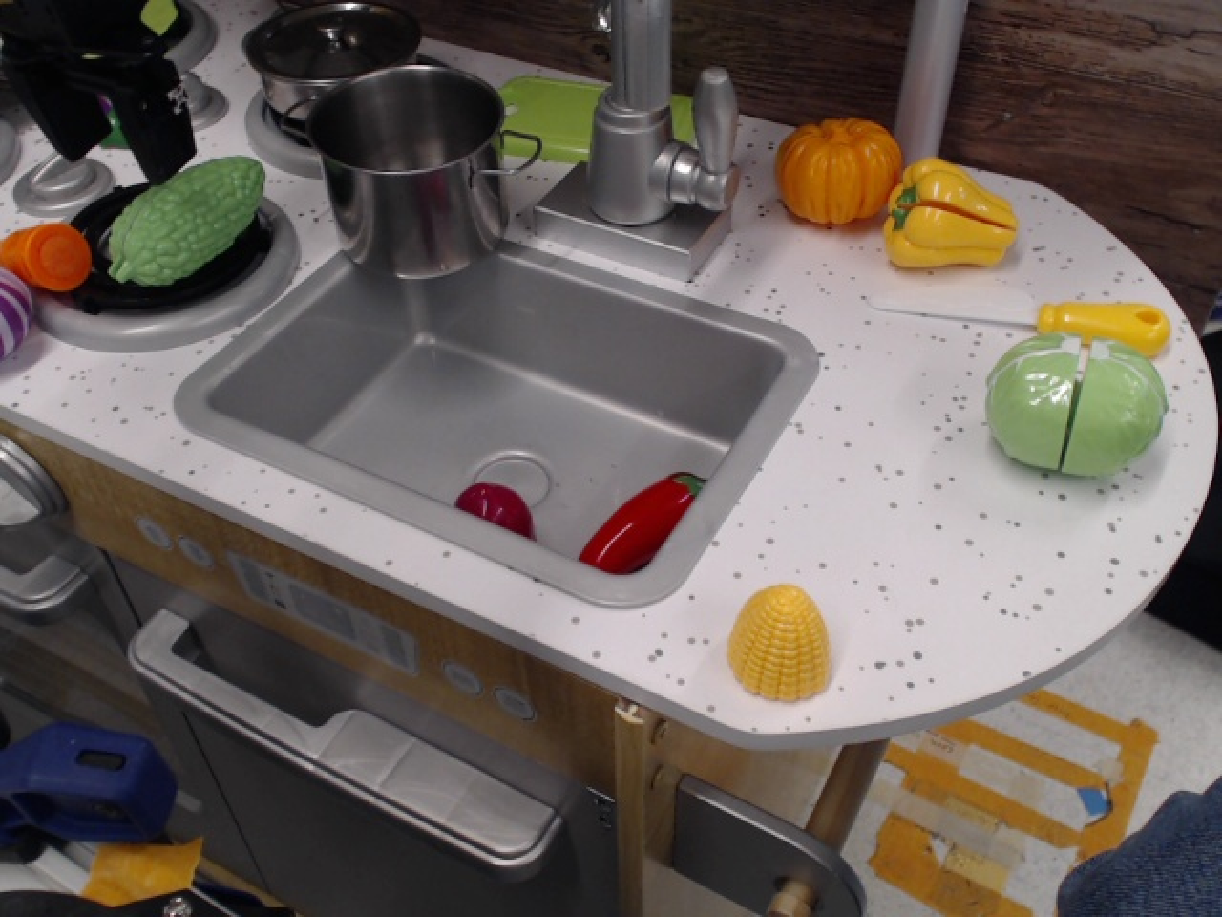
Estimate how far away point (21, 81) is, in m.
0.511
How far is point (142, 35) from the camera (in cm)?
48.1
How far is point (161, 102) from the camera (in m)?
0.489
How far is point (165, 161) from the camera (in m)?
0.512
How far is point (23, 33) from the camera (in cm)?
49.2
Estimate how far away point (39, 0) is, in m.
0.469
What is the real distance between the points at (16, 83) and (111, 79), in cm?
5.5
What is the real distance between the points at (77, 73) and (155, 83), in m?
0.043
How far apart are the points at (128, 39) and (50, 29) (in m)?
0.032
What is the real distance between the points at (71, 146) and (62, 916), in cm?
39.4
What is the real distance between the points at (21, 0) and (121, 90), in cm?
5.1
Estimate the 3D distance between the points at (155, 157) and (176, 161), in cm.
1.8
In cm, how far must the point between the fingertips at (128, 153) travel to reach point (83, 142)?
2.6
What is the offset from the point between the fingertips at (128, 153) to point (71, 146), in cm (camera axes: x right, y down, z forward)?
-2.7, -0.4, 0.2
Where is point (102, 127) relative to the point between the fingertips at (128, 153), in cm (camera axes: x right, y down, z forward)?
-1.8, -1.6, 1.3
